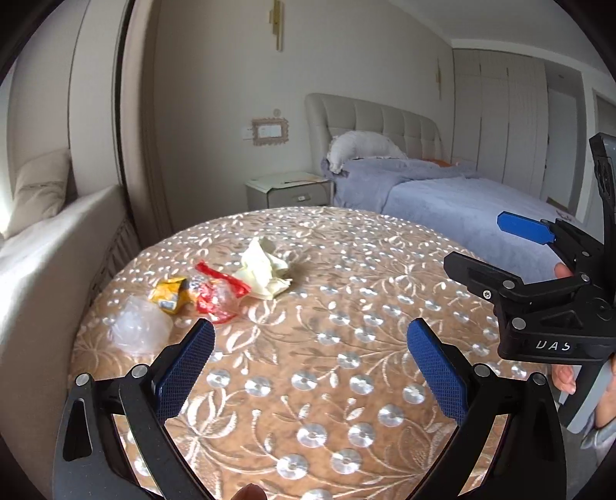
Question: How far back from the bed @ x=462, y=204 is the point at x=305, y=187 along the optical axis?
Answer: 0.479 m

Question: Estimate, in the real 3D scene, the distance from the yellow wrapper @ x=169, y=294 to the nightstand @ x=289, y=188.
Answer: 1.166 m

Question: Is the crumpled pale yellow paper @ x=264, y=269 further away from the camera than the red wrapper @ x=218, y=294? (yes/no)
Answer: yes

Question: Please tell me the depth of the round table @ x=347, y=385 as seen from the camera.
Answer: 0.211 m

